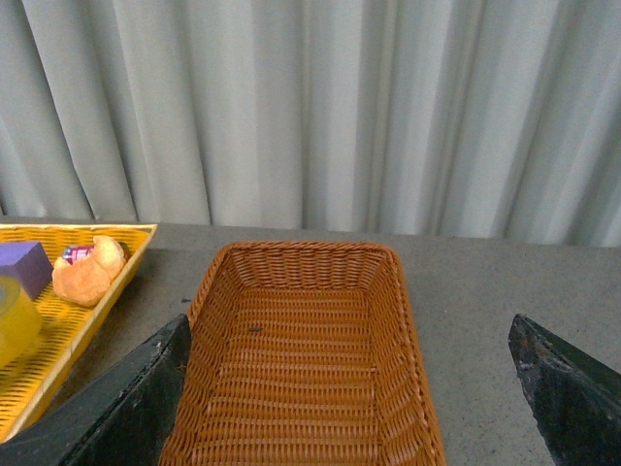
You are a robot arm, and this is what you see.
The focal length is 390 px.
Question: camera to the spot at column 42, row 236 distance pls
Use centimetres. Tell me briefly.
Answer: It's about 60 cm away.

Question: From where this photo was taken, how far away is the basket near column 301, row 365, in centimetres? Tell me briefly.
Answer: It's roughly 43 cm from the lens.

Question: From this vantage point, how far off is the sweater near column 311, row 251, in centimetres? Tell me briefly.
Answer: I can't spot any sweater.

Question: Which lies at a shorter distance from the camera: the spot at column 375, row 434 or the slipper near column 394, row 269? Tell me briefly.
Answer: This image doesn't seem to have a slipper in it.

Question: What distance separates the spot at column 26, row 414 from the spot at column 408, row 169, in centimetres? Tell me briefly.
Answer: They're about 59 cm apart.

